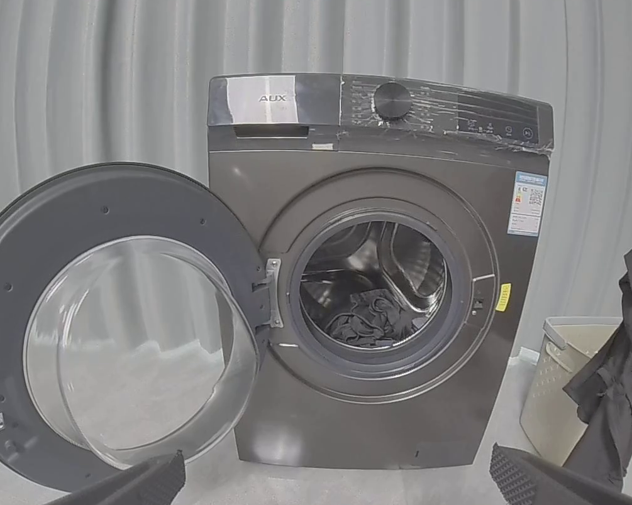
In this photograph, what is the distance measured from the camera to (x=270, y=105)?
19.81 inches

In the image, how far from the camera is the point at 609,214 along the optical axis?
1.040 metres

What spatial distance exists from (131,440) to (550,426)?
3.128ft

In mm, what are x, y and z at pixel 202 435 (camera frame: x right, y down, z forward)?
(-168, 260, 412)

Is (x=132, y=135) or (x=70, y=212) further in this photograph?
(x=132, y=135)

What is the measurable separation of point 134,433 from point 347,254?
25.15 inches

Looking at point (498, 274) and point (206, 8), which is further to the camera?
point (206, 8)

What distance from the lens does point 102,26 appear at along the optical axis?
0.911 meters

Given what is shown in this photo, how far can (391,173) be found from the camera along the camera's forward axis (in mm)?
529

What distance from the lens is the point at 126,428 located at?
37.2cm

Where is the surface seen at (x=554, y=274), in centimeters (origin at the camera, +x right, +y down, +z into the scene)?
(95.9, 6.8, 112.0)

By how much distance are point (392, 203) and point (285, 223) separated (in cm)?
18.6

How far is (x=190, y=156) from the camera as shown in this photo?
105.0 centimetres

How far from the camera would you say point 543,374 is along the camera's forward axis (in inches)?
28.73

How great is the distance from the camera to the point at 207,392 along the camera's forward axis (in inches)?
18.64

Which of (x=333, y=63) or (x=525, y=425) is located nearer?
(x=525, y=425)

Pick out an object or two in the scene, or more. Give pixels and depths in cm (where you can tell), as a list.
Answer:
- open door (105, 313)
- machine (382, 263): 85.4 cm

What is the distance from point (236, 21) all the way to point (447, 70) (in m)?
0.690
